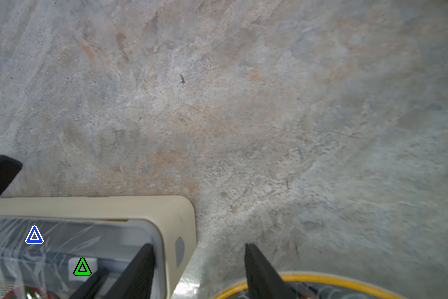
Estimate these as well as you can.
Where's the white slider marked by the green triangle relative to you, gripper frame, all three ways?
left by 73 mm, down by 15 mm and forward by 1 mm
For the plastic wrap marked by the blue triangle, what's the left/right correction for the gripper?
left by 118 mm
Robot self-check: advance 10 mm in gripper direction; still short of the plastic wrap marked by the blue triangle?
yes
